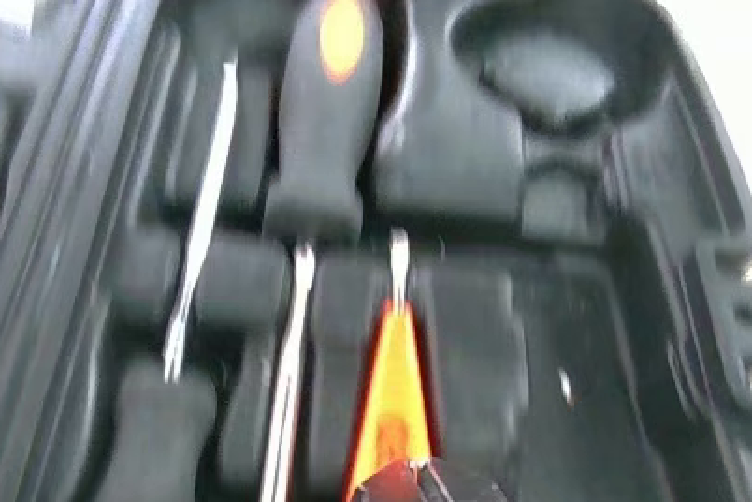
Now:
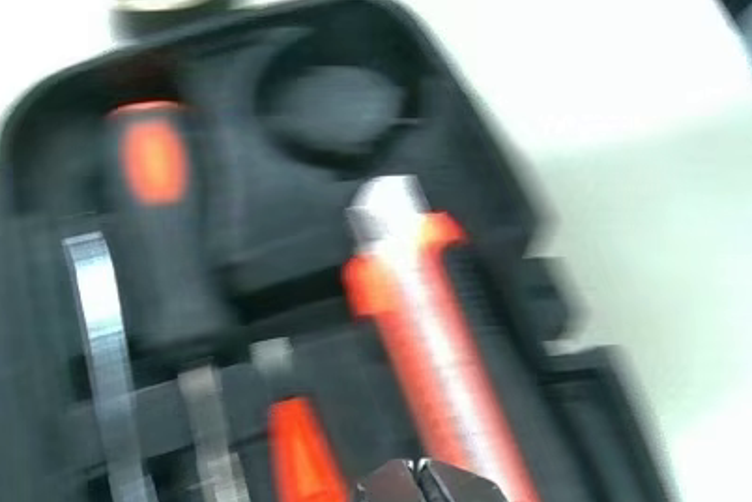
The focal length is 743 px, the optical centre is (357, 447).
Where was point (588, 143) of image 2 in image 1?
out of view
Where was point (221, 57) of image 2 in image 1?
out of view
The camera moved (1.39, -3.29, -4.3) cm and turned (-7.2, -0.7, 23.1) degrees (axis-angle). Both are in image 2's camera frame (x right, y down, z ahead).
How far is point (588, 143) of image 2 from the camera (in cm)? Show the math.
In image 1: out of view, so can't triangulate
Estimated depth ≈ 23.2 cm
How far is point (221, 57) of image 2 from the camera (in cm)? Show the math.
In image 1: out of view, so can't triangulate
Estimated depth ≈ 22.4 cm
